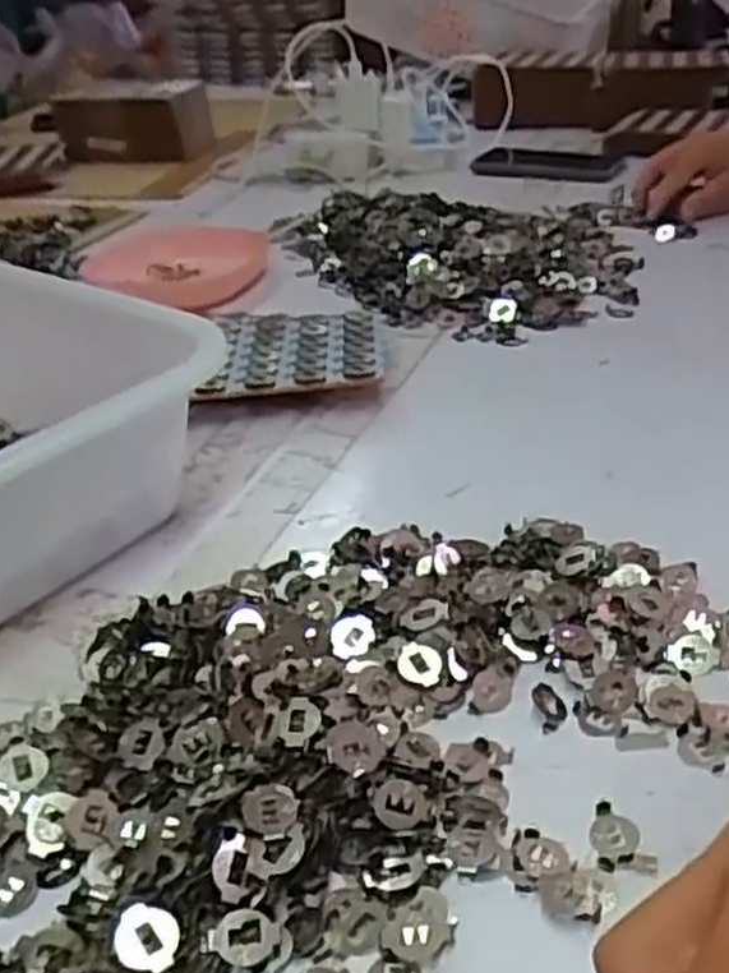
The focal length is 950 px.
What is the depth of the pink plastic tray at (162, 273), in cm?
81.0
